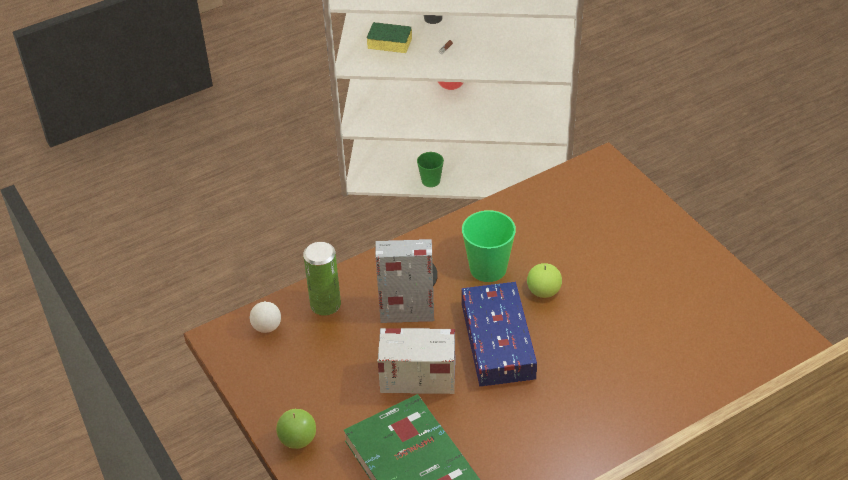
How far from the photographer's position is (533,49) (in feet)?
11.10

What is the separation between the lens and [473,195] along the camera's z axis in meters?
3.60

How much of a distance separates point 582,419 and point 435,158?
169.0 cm

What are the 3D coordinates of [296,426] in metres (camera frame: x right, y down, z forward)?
(-0.195, 0.286, 1.966)

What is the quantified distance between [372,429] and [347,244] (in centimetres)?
153.5

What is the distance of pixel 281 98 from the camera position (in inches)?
155.13

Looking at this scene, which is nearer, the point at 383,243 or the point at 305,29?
the point at 383,243

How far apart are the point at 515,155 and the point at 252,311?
1698mm

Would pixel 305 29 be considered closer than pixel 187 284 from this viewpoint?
No

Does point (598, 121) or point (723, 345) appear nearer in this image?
point (723, 345)

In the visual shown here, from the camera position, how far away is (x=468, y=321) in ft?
6.97

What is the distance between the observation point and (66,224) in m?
3.58

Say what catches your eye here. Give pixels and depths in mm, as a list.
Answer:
- box [405, 280]: 2105 mm
- cup [488, 244]: 2264 mm

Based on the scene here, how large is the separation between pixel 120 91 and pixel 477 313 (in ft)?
6.66

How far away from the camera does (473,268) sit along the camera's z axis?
222.6cm

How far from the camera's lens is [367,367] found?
211.3 cm

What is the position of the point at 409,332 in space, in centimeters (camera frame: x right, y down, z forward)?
(-2.3, 14.8, 205.5)

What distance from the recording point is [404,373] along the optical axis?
2.04 meters
